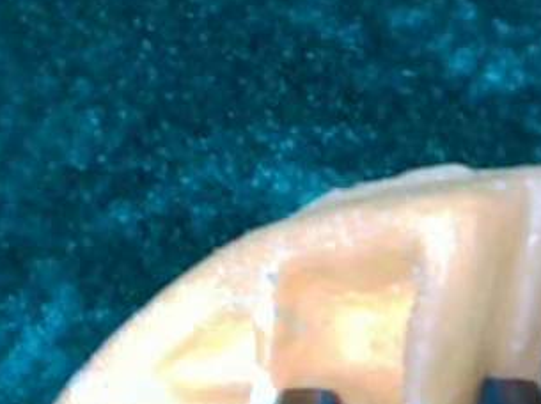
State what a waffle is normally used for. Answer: A waffle is normally eaten as food, often at breakfast or as a dessert.
i need the depth for the point at <144, 6>
[metres] Reply in plain English. Answer: Depth: 0.164 m.
What's the distance to the point at <62, 326> from the camera position in metres? Reply in plain English. Answer: That's 0.175 m.
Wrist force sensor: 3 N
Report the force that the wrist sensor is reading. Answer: The wrist force sensor reads 3 N.
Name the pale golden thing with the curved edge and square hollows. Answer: What looks like a waffle
depth of the point located at <382, 296>
[metres] Reply in plain English. Answer: Roughly 0.122 m.
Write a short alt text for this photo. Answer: Blurry close-up of a pale, round-edged item with square hollows on a dark teal surface.
